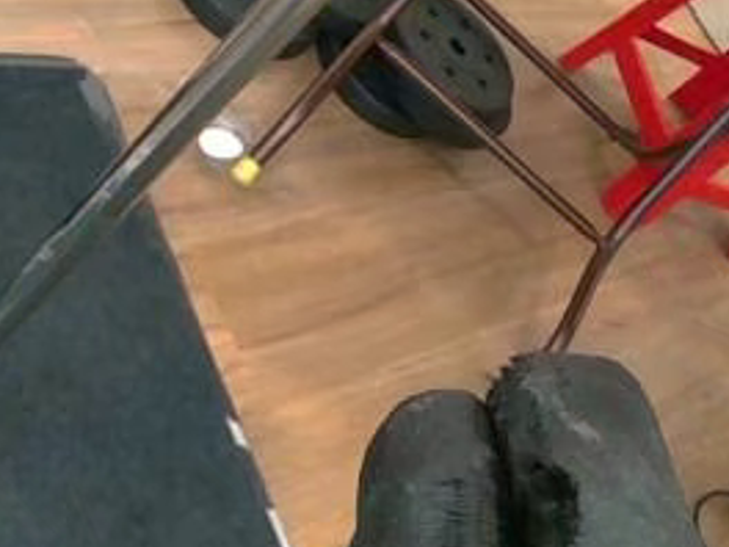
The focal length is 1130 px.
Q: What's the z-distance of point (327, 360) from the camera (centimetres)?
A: 109.1cm
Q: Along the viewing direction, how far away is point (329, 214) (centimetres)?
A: 119.5cm
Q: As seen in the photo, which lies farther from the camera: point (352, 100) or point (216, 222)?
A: Point (352, 100)
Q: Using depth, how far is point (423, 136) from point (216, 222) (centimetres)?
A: 34.2cm
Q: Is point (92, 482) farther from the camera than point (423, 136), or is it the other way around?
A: Point (423, 136)
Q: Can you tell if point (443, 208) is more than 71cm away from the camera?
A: Yes
